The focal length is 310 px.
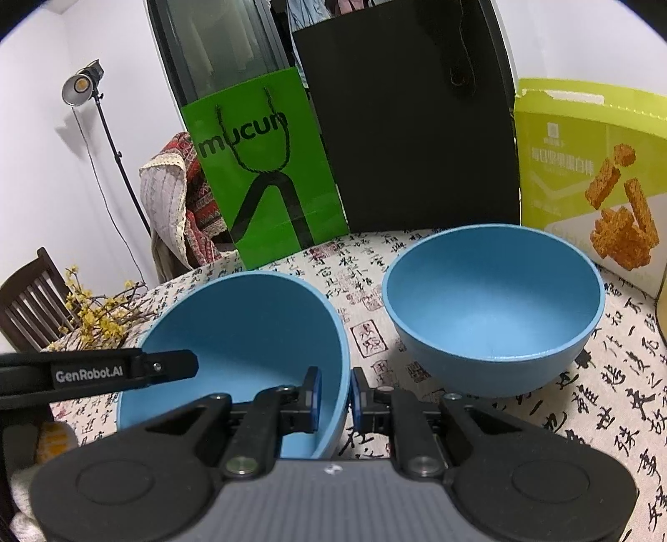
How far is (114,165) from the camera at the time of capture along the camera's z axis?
4.072 feet

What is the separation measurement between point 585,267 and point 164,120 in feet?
6.26

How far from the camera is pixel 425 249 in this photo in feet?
0.77

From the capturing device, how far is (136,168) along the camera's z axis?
132.3cm

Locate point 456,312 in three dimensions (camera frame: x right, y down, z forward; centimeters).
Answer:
(10.1, 1.0, 24.4)

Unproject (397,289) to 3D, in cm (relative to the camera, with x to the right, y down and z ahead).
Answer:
(4.3, -0.8, 21.4)

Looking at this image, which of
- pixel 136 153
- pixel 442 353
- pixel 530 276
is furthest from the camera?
pixel 136 153

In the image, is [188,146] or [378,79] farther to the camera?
[188,146]

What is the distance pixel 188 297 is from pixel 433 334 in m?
0.18

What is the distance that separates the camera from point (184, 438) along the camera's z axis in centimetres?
6.2

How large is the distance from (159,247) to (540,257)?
1190 mm

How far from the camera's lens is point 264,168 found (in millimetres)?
397

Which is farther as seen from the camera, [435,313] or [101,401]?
[101,401]

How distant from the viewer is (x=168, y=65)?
121.8 centimetres

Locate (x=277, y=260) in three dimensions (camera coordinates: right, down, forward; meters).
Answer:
(-0.088, -0.063, 0.469)

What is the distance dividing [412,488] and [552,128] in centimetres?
35.4

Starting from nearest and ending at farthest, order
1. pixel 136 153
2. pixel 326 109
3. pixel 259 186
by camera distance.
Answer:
pixel 326 109, pixel 259 186, pixel 136 153

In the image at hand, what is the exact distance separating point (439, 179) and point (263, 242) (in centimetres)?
26.6

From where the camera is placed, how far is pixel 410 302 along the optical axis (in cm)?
22.6

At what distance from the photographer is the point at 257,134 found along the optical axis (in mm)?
370

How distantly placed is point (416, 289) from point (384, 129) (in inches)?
9.58

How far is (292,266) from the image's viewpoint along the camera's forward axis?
43.7cm

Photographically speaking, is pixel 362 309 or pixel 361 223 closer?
pixel 362 309
